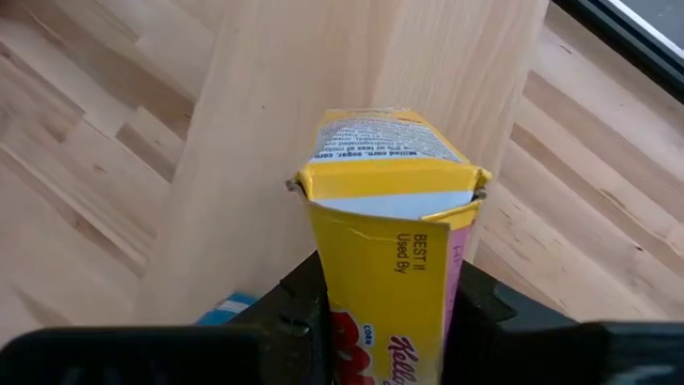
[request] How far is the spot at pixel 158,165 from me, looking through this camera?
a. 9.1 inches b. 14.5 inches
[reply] b. 14.5 inches
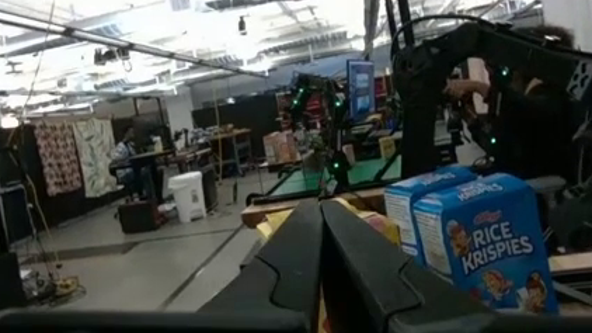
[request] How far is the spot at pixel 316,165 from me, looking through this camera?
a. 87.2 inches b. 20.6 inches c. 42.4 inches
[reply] a. 87.2 inches
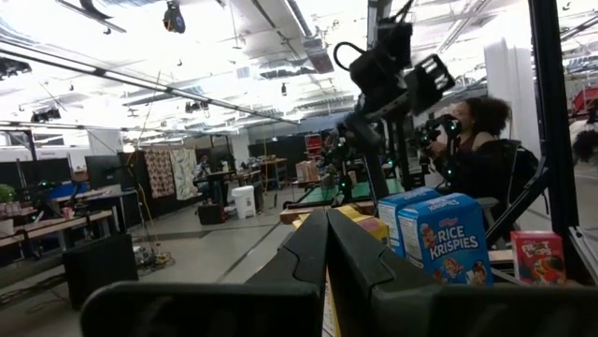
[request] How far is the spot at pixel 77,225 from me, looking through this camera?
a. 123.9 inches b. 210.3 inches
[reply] a. 123.9 inches
